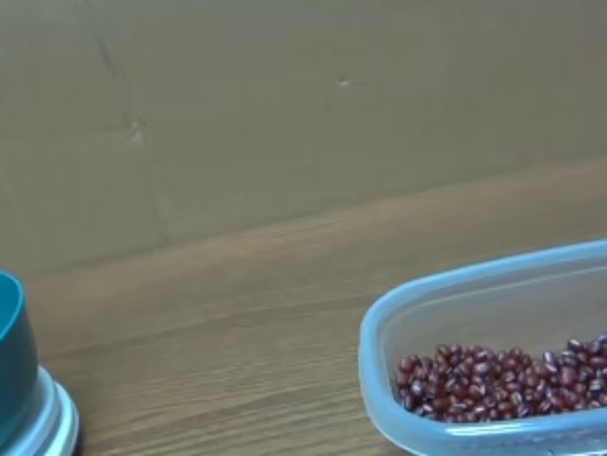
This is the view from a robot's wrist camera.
Pixel (492, 403) — depth, in millimetres?
=> 320
Is pixel (183, 438) nearer the camera than pixel (527, 54), or is it the reverse?
=> pixel (183, 438)
What's the depth of pixel (574, 79) in this frame, in millimetres?
=> 588
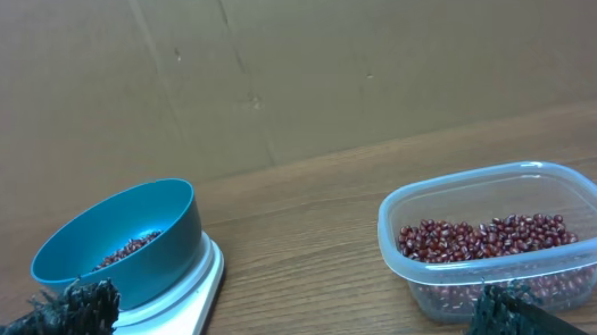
Pixel (199, 99) — depth, in millimetres?
=> 630
Is pixel (409, 269) nearer the camera than pixel (164, 324), or is it the reverse?
=> pixel (409, 269)
What's the depth of pixel (57, 315) in this frame, in millimetres?
=> 73
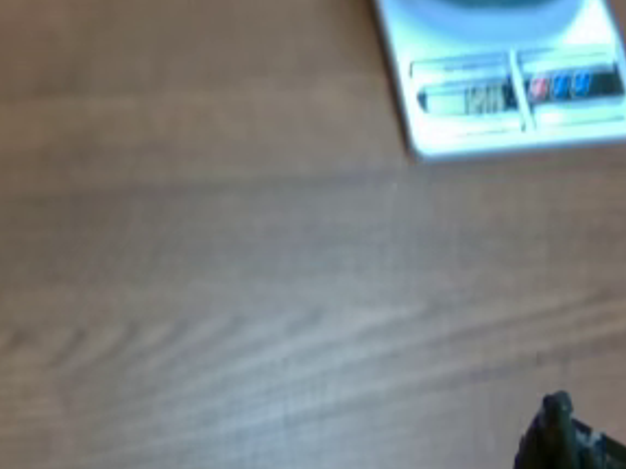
Pixel (432, 284) — depth, in millimetres?
=> 454
Is pixel (278, 461) nearer the camera than pixel (472, 173), or is it the reverse?
=> pixel (278, 461)
What's the depth of pixel (611, 398) in this frame, in millimetres?
=> 445
